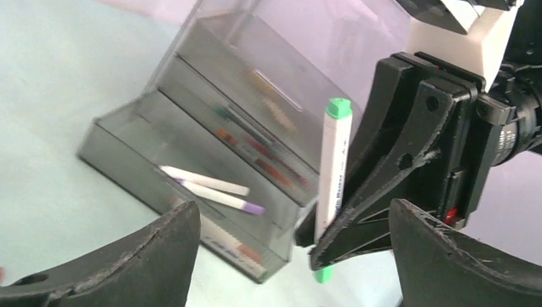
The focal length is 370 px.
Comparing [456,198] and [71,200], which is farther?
[71,200]

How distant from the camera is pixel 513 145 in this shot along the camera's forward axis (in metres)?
0.210

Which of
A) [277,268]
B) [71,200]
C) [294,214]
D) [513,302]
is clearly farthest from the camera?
[294,214]

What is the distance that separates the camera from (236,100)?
1.439 feet

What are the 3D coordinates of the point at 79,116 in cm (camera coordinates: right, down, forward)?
(-21.5, -4.1, 43.0)

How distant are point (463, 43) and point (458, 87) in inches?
0.96

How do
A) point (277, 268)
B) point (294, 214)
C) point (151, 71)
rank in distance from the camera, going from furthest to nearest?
1. point (151, 71)
2. point (294, 214)
3. point (277, 268)

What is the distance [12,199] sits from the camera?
313 mm

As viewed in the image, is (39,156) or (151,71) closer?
(39,156)

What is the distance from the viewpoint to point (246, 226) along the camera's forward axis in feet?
1.541

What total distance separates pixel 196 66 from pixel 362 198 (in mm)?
302

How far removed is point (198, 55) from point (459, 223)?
0.332 meters

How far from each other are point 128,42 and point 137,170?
338mm

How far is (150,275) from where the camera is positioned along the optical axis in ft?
0.314

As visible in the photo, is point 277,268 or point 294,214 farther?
point 294,214

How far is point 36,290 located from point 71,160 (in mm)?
353

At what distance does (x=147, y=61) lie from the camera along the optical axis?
2.035 feet

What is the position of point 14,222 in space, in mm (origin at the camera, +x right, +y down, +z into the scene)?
(-201, 54, 300)

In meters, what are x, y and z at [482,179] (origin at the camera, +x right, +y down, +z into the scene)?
(0.119, 0.015, 0.196)

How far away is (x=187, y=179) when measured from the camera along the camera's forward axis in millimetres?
441

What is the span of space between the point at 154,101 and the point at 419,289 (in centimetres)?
42.1

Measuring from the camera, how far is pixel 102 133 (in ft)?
1.197

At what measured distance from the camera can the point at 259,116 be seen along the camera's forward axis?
438 mm
